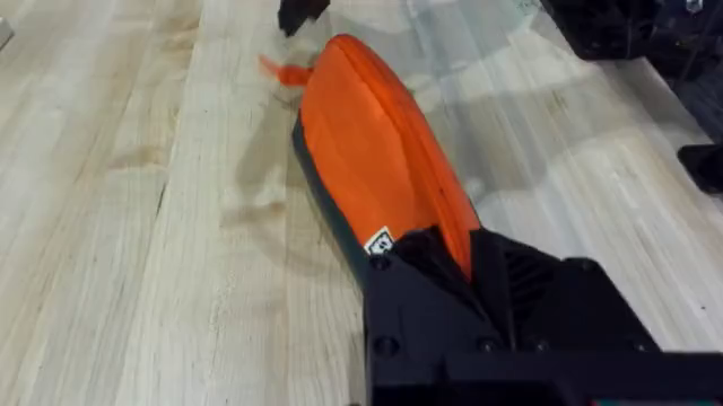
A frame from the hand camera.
Operator: How far away from the viewer does pixel (52, 112) sit? No need to be exact. Write numbers in words.
Robot: Thirty-five centimetres
Operator: Which is further off, pixel (185, 87) or pixel (127, 205)?
Robot: Pixel (185, 87)
Operator: So how far away from us is pixel (685, 98) in this picture? No need to be exact. Write numbers in words.
Robot: Thirty-eight centimetres
